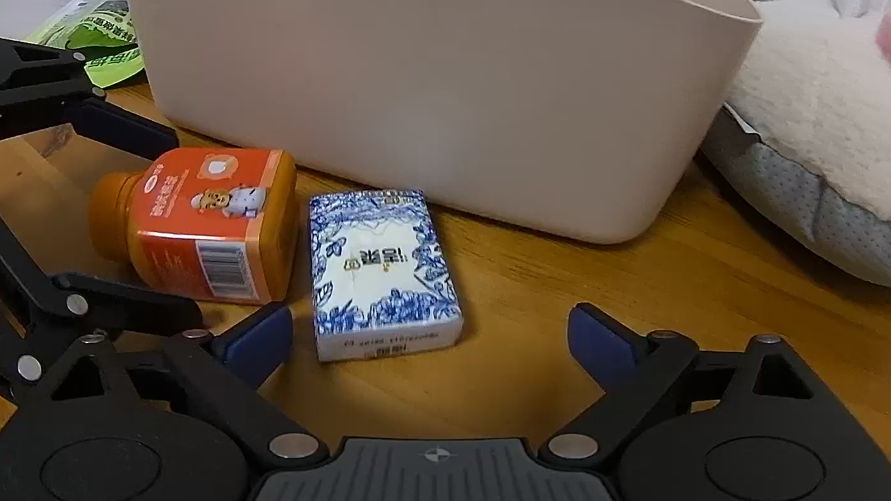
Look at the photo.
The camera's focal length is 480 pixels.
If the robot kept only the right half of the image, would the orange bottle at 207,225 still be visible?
no
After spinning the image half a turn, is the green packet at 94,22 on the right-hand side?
yes
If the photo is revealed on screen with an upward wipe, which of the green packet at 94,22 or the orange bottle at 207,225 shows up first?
the orange bottle
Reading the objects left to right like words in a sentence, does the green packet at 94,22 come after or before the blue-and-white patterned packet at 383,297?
before
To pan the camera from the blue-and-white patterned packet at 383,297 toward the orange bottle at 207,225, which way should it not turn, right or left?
right
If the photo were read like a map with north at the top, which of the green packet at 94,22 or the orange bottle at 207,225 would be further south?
the orange bottle
